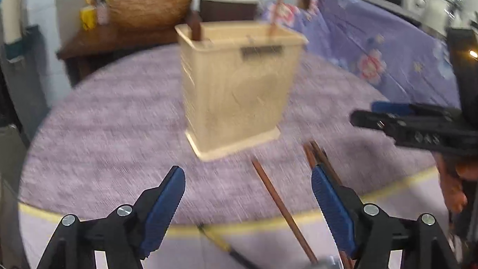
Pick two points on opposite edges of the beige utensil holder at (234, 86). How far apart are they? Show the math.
Actual span ≈ 17.4 cm
Edge pixels: (240, 21), (252, 147)
Apparent span = √((252 − 240)² + (147 − 21)²) = 127 px
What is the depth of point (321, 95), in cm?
44.8
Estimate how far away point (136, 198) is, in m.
0.210
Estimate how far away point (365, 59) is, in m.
0.803
